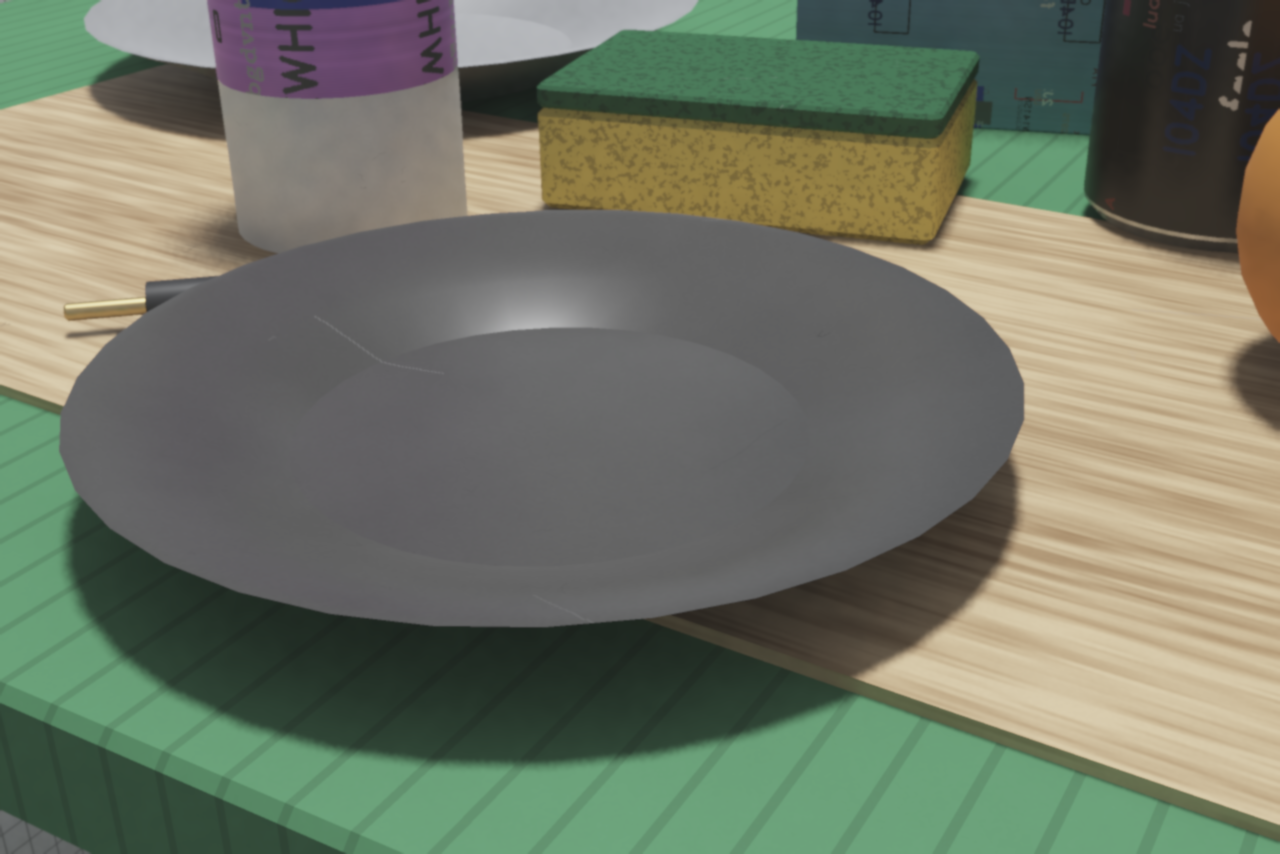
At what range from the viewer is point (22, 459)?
297 millimetres

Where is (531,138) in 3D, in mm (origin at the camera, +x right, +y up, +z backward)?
(-33, 88, -474)

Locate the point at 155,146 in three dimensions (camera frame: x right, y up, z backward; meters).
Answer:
(-0.147, 0.085, -0.472)

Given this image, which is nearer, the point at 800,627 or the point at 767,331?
the point at 800,627

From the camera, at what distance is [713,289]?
1.097ft

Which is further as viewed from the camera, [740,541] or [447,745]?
[740,541]

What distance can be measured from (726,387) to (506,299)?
60mm

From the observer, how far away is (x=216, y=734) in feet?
0.725

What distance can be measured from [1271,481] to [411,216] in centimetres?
21.1

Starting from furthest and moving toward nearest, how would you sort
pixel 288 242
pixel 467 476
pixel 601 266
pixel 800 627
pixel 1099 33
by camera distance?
1. pixel 1099 33
2. pixel 288 242
3. pixel 601 266
4. pixel 467 476
5. pixel 800 627

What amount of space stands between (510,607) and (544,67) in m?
0.315

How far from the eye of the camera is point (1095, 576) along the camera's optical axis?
25.0 centimetres

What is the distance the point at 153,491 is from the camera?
0.817ft

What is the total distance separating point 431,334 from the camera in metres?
0.328

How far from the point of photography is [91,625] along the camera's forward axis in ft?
0.807

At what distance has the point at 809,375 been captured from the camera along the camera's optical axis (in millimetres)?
305

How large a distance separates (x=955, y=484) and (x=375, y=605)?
92 millimetres

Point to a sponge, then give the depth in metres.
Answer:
[762, 132], 0.386 metres
